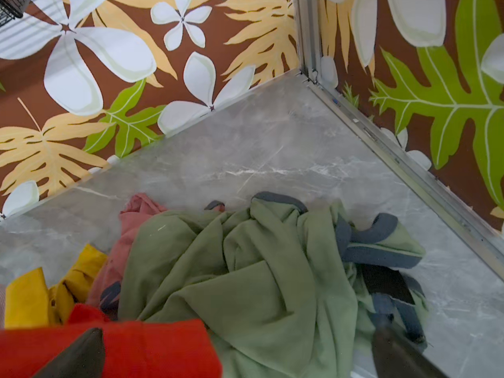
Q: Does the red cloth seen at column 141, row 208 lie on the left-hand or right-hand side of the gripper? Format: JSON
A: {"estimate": "left"}
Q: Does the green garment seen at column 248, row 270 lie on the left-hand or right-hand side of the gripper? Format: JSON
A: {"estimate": "right"}
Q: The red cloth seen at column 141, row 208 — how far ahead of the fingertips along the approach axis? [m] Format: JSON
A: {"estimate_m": 0.31}
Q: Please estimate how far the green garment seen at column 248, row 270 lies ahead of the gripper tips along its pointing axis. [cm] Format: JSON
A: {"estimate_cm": 12}
